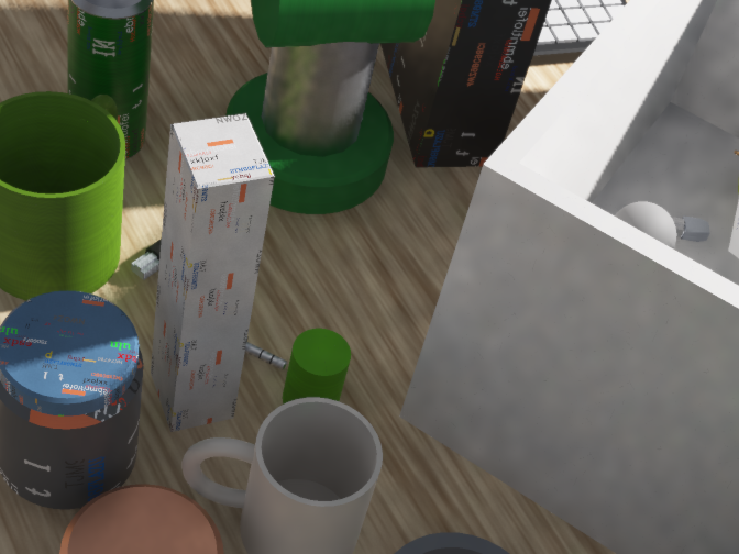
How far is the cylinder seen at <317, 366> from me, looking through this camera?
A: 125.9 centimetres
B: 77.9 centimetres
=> B: 77.9 centimetres
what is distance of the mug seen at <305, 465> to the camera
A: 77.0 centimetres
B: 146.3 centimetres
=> A: 77.0 centimetres
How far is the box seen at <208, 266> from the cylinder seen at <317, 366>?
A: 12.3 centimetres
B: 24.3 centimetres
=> A: 12.3 centimetres
